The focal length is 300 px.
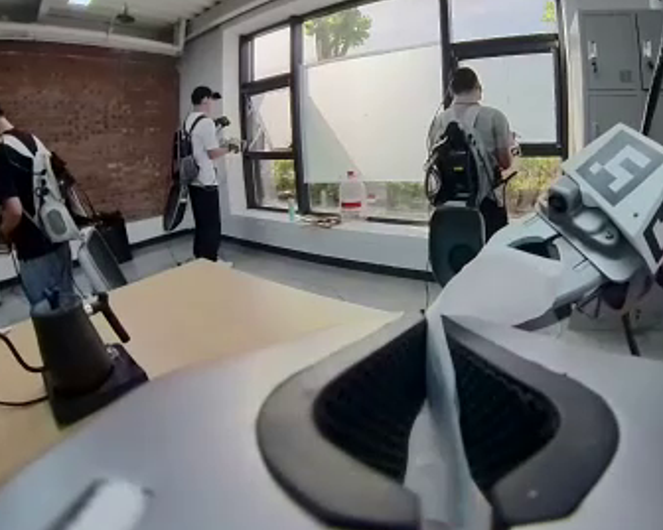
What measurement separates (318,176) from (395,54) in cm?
149.8

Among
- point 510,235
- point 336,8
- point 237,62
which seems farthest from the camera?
point 237,62

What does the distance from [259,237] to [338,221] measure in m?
1.09

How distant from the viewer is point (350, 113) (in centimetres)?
264.0

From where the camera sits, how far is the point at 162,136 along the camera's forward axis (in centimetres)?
382.2

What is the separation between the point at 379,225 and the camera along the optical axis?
8.894 ft

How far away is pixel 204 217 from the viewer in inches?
105.25

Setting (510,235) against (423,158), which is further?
(423,158)

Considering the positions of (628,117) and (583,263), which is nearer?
(583,263)

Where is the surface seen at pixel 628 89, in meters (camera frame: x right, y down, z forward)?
(1.437, -0.790, 0.805)

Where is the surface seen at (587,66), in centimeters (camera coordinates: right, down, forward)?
(124.8, -94.7, 88.7)

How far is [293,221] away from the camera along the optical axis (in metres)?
3.17

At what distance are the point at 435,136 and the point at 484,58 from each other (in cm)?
116.0

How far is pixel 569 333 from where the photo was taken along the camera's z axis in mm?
1458

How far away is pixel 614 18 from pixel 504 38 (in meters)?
1.03

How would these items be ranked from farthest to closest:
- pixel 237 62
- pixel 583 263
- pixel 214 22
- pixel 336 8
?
pixel 237 62
pixel 214 22
pixel 336 8
pixel 583 263

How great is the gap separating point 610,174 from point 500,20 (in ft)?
8.28

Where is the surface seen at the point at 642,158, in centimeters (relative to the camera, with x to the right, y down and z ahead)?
(20.7, -5.9, 12.2)

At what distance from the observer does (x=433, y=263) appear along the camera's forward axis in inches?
61.69

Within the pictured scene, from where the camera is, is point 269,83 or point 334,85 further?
point 269,83

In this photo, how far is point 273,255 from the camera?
342.6 centimetres

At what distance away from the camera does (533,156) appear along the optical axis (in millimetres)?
1821

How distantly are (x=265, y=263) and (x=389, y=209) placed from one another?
4.625 feet
